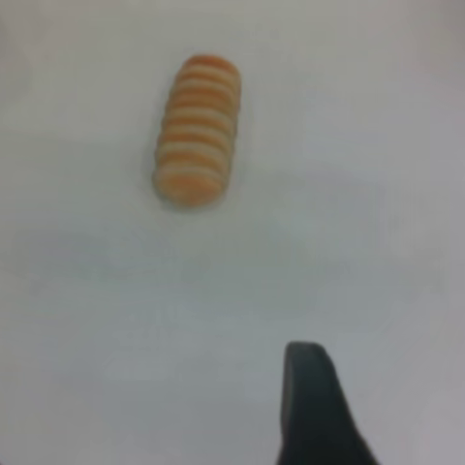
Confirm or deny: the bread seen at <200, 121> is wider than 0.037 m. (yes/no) yes
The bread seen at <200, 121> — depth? 47.6 cm
